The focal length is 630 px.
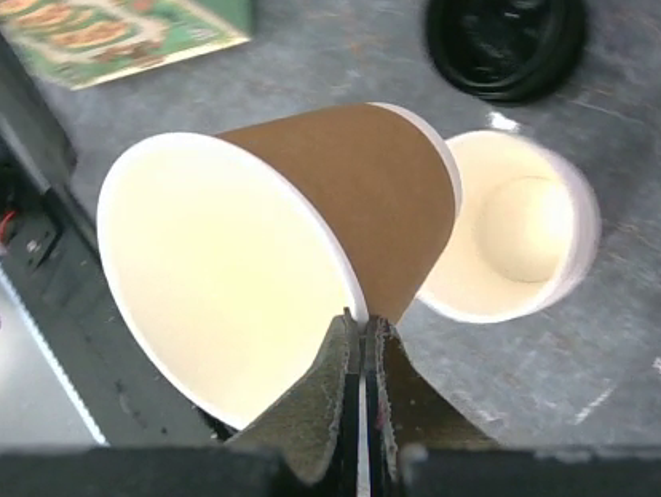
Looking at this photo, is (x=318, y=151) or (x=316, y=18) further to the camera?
(x=316, y=18)

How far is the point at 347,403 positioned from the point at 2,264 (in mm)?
710

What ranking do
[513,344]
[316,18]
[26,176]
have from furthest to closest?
[26,176] > [316,18] > [513,344]

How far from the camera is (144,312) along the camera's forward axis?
7.54 inches

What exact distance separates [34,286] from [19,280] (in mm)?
25

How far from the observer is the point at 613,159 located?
37.2cm

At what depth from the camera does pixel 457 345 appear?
0.429 meters

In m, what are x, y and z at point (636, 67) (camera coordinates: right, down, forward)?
(0.185, -0.109, 0.363)

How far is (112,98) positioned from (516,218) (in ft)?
1.406

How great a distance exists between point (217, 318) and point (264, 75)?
352 mm

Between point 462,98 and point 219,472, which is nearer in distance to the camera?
point 219,472

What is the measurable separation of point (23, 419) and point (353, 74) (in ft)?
1.710

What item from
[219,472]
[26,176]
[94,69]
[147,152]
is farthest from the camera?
[26,176]

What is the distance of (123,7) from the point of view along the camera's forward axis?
1.482 ft

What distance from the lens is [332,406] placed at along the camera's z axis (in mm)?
93

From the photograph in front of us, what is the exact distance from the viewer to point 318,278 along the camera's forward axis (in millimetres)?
207

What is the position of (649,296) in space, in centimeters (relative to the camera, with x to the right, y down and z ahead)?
(19.2, 2.9, 36.3)

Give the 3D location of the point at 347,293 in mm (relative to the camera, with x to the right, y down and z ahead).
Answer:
(4, 10, 140)

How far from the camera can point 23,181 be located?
674 millimetres

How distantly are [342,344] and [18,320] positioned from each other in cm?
66.4

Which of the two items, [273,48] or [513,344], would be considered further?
[273,48]

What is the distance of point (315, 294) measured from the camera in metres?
0.206

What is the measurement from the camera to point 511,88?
0.353 m
